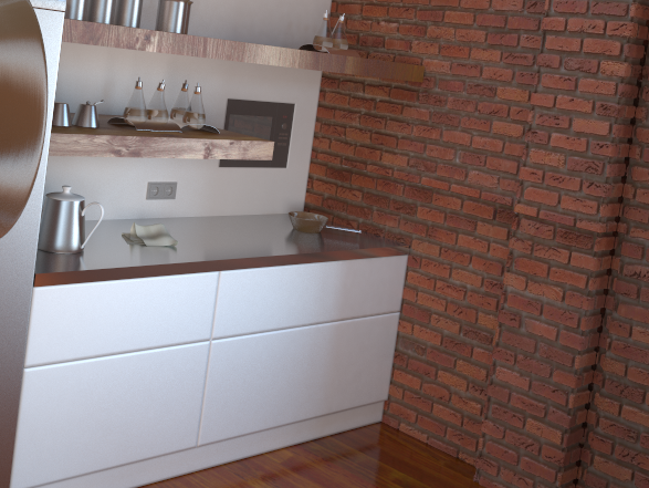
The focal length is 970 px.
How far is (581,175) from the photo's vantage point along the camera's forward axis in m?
3.90

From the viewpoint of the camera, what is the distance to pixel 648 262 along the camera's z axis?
388 centimetres

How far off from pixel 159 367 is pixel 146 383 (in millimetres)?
74

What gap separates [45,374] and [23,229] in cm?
53

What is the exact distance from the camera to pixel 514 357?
4.15m

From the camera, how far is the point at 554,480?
4.06 meters

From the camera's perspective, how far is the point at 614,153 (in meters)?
3.80

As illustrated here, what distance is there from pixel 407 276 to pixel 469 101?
889 mm

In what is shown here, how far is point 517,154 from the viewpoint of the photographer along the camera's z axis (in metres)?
4.22

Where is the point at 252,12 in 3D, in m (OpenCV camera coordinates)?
(-0.34, -1.10, 4.54)

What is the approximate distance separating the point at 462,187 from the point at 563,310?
75 cm

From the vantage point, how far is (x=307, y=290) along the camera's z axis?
4.21 meters

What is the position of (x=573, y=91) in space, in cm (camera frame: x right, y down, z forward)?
(99, -61, 389)

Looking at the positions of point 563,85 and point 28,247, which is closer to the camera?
point 28,247

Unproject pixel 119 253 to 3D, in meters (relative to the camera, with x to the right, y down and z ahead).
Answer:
(-0.77, 0.04, 3.65)

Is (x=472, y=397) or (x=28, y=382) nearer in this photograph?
(x=28, y=382)

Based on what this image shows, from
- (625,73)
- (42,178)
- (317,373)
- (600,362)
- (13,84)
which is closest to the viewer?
(13,84)

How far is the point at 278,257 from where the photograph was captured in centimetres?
402

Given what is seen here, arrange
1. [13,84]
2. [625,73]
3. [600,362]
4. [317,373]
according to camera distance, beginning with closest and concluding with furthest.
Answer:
[13,84], [625,73], [600,362], [317,373]

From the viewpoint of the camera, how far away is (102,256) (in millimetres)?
3578

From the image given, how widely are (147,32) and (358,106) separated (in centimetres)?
167

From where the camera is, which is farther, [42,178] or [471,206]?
[471,206]

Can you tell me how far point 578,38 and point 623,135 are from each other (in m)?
0.42
